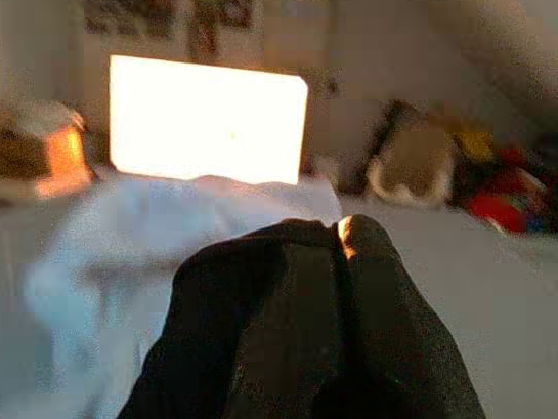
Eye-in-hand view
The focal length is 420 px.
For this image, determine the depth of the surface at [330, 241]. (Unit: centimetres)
8.6
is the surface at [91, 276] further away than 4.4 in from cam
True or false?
True.
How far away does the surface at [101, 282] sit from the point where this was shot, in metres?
0.262
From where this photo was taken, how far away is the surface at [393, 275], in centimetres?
7.1
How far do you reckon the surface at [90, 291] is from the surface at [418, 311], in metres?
0.237
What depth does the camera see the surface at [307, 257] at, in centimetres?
7.7
